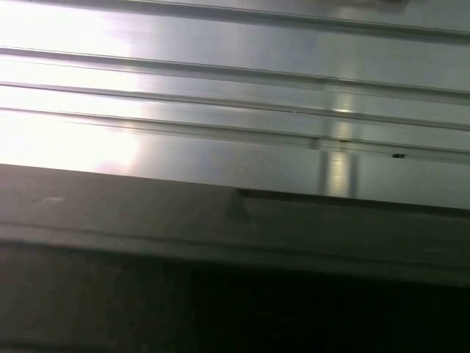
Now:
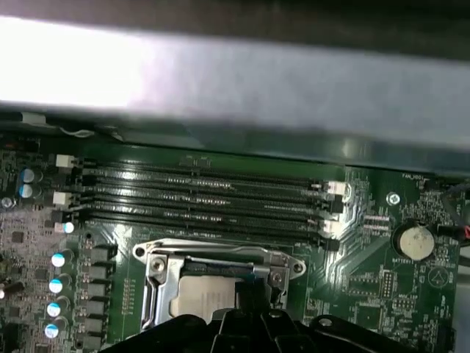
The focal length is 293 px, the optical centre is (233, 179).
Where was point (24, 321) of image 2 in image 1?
out of view
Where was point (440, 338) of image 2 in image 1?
out of view
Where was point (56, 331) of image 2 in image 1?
out of view
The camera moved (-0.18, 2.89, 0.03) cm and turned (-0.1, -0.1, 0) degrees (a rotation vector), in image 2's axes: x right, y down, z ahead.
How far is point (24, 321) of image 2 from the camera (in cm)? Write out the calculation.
Match in image 1: out of view, so can't triangulate
Depth by eye ≈ 17.3 cm
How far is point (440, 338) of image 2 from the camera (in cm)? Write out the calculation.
Match in image 1: out of view, so can't triangulate
Depth by eye ≈ 17.2 cm
